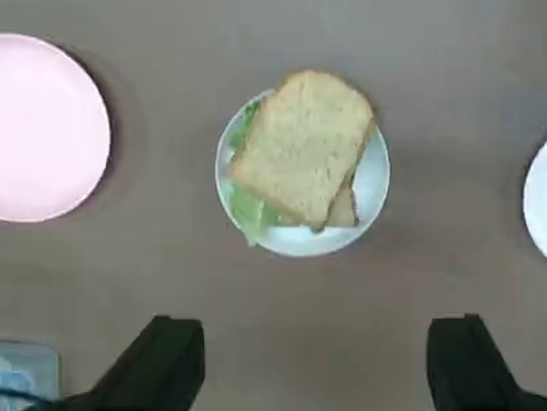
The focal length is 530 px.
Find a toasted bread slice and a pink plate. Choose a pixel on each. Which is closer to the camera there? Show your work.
Toasted bread slice: pixel (301, 151), depth ~ 50.4 cm
Pink plate: pixel (14, 121), depth ~ 56.8 cm
Compare the depths: 50.4 < 56.8
Answer: toasted bread slice
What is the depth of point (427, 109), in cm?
56.8
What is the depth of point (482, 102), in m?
0.567
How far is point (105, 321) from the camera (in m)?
0.613
